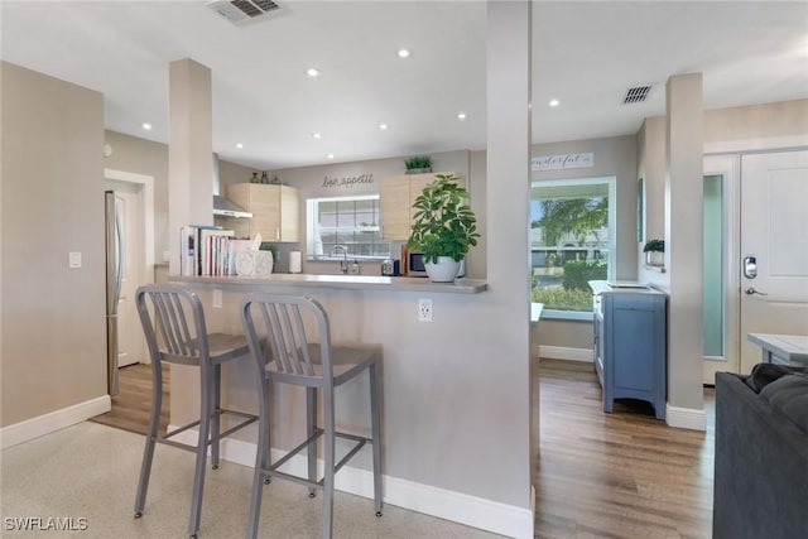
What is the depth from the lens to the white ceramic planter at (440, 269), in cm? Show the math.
Edge pixels: (424, 265), (460, 265)
Physical size across the line of sight ≈ 17.8 cm
Apparent size = 460 - 424 = 36 px
Focal length ≈ 390 px
Distance from the camera = focal length * physical size / apparent size = 390 * 17.8 / 36 = 192.8 cm
